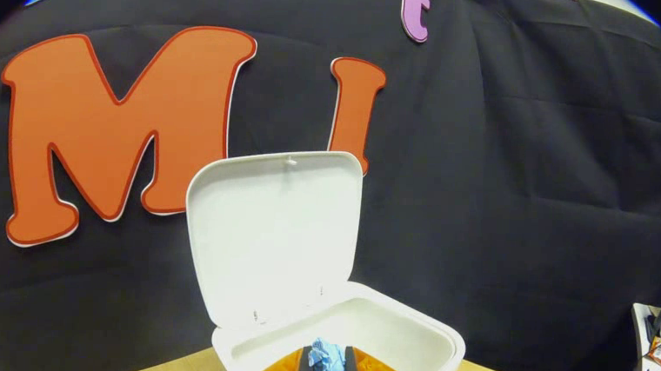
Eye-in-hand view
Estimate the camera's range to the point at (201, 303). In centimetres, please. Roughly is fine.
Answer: Maybe 38 cm.
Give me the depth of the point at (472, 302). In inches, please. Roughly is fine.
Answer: About 30 in.
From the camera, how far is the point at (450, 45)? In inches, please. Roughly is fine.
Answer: Roughly 28 in.
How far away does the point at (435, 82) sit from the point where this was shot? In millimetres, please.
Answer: That's 706 mm.
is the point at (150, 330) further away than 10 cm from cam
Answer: Yes
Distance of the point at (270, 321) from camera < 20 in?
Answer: Yes
